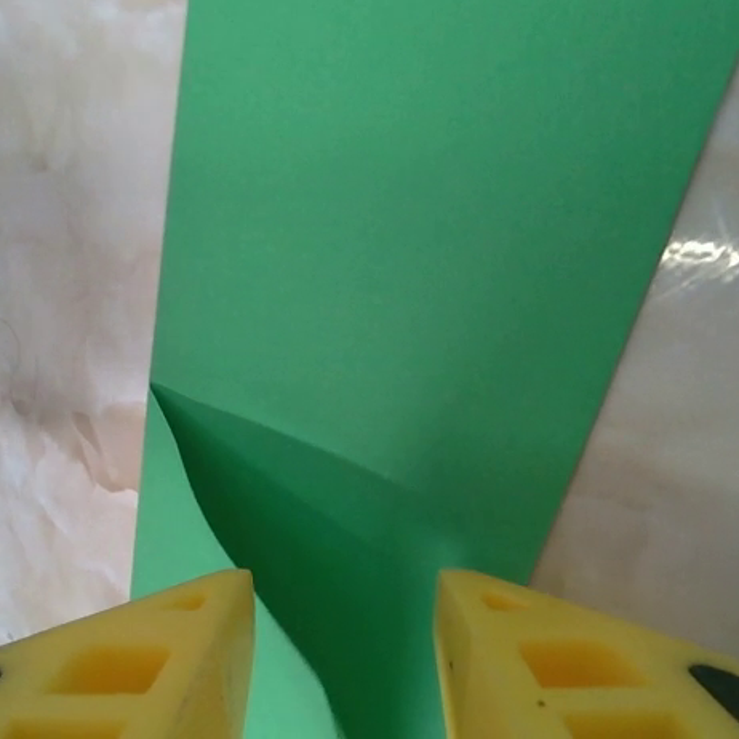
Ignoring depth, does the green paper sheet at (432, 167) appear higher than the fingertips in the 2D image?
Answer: yes
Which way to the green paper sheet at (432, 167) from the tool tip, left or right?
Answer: right
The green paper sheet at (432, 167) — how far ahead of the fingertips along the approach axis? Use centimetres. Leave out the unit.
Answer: 3.0
